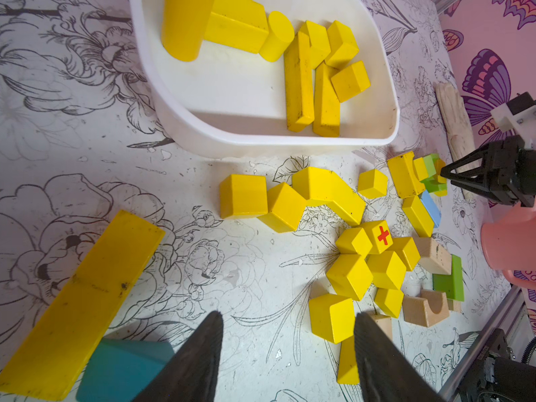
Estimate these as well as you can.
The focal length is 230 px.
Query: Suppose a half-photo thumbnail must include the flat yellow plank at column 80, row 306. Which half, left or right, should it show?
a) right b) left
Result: b
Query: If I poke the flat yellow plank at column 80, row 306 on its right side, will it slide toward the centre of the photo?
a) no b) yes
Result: a
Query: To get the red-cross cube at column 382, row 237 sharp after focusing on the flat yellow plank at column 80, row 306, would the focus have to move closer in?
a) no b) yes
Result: a
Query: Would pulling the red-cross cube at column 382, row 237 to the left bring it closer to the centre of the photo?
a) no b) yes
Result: b
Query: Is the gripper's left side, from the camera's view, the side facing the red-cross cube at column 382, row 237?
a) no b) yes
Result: a
